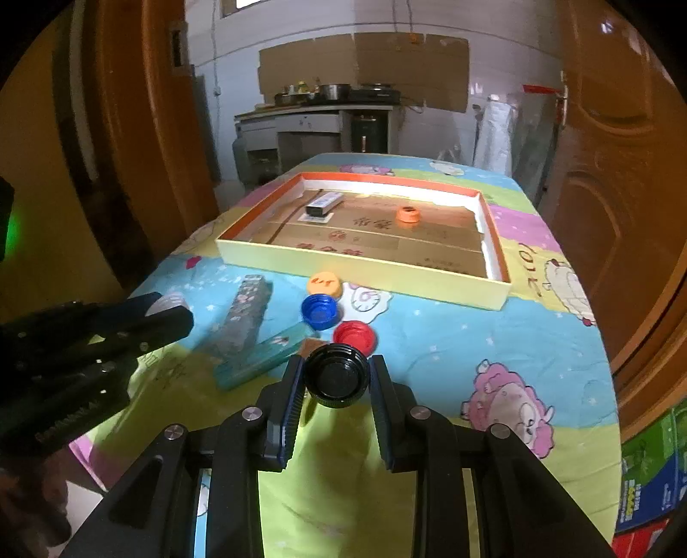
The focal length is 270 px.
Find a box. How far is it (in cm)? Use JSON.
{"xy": [487, 291], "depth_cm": 20.0}
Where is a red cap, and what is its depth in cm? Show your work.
Pixel: (356, 334)
Edges: (337, 327), (375, 344)
Apparent span = sqrt((375 - 337)^2 + (344 - 327)^2) = 42 px
Actual span ≈ 3.1 cm
Distance from the camera = focal length * actual span / apparent span = 270 * 3.1 / 42 = 19.9 cm
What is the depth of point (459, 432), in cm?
6.7
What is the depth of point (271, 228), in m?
0.33
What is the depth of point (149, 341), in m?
0.10
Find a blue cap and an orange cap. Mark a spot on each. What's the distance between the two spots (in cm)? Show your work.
Blue cap: pixel (318, 308), depth ≈ 22.2 cm
Orange cap: pixel (323, 283), depth ≈ 23.0 cm
Offset across the image ≈ 2.1 cm
Depth offset = 23.0 - 22.2 = 0.8 cm
Distance = sqrt(offset across the image^2 + depth offset^2) = sqrt(2.1^2 + 0.8^2) = 2.2 cm
